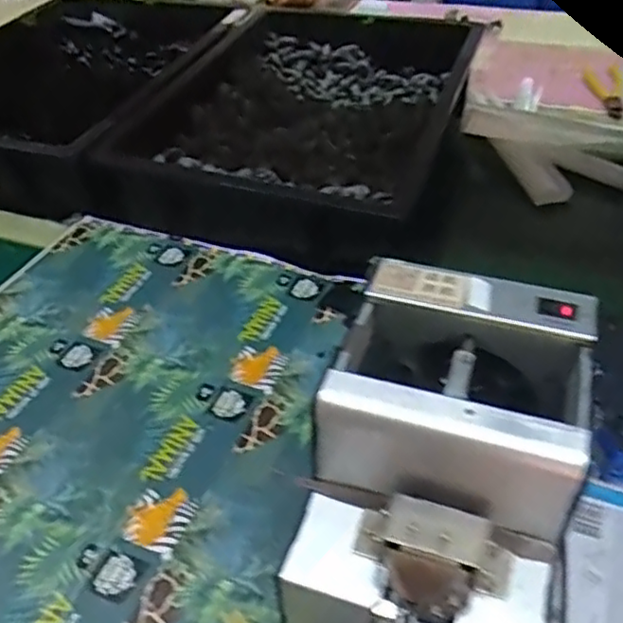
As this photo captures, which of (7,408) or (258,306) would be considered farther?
(258,306)

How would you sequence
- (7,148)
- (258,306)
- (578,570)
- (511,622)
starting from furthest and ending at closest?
(7,148)
(258,306)
(578,570)
(511,622)

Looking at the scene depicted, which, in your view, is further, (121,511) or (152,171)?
(152,171)

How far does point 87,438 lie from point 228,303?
16.9 centimetres

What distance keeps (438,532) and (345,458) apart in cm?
7.0

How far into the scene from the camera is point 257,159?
683 millimetres

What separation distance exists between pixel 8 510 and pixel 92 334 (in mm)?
173

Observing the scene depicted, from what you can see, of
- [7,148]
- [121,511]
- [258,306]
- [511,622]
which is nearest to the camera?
[511,622]

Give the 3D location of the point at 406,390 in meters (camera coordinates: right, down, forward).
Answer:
(0.045, 0.038, 0.314)

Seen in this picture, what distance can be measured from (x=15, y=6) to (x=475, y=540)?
137.9 cm

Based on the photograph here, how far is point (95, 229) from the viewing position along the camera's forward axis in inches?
26.63

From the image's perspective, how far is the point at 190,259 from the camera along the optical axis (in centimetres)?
63.3

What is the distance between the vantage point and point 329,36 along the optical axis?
884 millimetres

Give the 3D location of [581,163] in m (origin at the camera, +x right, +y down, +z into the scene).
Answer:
(0.292, -0.160, 0.715)

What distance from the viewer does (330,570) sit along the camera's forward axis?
0.314 m

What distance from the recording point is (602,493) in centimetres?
43.2

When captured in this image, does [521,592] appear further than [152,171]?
No

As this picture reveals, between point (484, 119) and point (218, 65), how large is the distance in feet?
1.058

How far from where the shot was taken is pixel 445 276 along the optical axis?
0.372 metres

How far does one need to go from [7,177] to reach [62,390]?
0.297 meters

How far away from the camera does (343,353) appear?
33.5cm

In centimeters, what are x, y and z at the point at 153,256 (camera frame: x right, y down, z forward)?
(-15.3, -5.4, 64.1)

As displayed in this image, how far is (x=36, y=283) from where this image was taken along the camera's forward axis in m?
0.615
